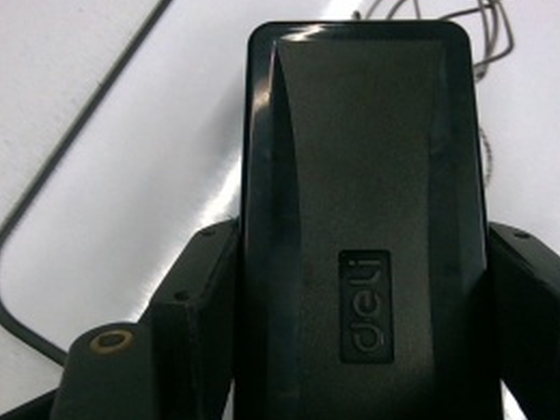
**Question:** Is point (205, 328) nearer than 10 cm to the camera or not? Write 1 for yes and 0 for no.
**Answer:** 1

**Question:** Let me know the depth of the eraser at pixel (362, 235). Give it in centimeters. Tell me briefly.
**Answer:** The z-distance from the camera to the eraser at pixel (362, 235) is 8.1 cm.

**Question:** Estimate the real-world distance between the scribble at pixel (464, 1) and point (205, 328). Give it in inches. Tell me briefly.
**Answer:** The distance from the scribble at pixel (464, 1) to point (205, 328) is 4.9 in.

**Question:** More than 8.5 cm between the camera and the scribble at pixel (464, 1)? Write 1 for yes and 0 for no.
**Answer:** 1

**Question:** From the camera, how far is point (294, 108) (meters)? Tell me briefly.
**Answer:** Seen from the camera, point (294, 108) lies at a depth of 0.089 m.

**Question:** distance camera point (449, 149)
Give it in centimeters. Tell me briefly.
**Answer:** Along the camera's viewing axis, point (449, 149) is 8.5 cm out.

